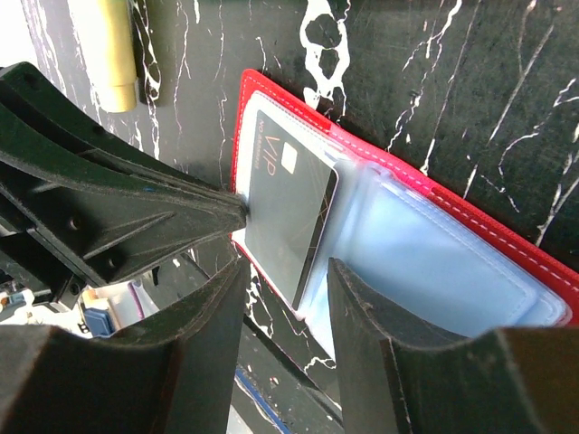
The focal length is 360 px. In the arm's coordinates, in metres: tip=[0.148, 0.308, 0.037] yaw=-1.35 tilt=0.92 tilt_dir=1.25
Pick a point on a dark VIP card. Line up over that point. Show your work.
Dark VIP card: pixel (289, 212)
Spot straight below the gripper: (310, 256)
Gap right in the picture ≈ -0.015 m
Gap up in the picture ≈ 0.017 m
Picture right, in the arm's axes = (cos(yaw), sin(yaw)) = (cos(-1.35), sin(-1.35)) = (0.219, -0.976)
Picture up, in the arm's axes = (-sin(yaw), cos(yaw)) = (0.976, 0.219)
Move = gap right × picture right + gap up × picture up = -0.015 × (0.219, -0.976) + 0.017 × (0.976, 0.219) = (0.013, 0.018) m
New position = tip + move = (0.148, 0.308) + (0.013, 0.018) = (0.161, 0.326) m
Length of the move = √(0.013² + 0.018²) = 0.022 m
Lined up before the move (within 0.02 m)? 0.022 ≥ 0.02, so no
